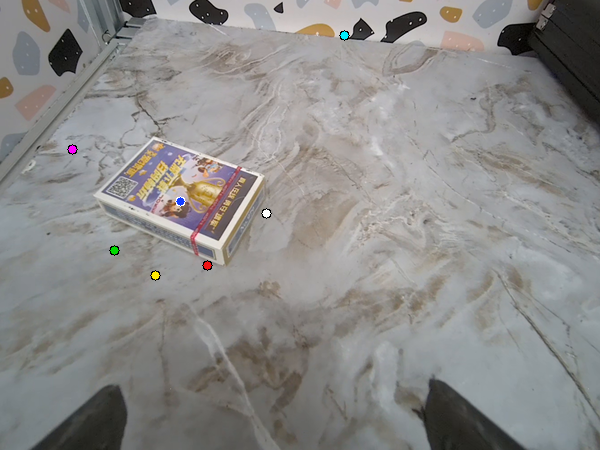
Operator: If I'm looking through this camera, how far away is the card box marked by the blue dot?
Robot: about 17.5 cm
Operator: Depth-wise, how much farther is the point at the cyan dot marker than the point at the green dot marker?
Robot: about 23.2 cm
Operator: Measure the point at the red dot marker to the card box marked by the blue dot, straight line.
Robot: about 4.0 cm
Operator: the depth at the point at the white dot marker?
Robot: about 20.0 cm
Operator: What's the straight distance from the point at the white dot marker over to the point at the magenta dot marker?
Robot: about 16.1 cm
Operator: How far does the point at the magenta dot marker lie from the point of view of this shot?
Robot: about 21.8 cm
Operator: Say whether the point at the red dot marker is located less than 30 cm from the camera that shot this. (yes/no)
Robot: yes
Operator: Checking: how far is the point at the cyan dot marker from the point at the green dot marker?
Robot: about 37.8 cm
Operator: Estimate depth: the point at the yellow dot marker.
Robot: about 16.6 cm
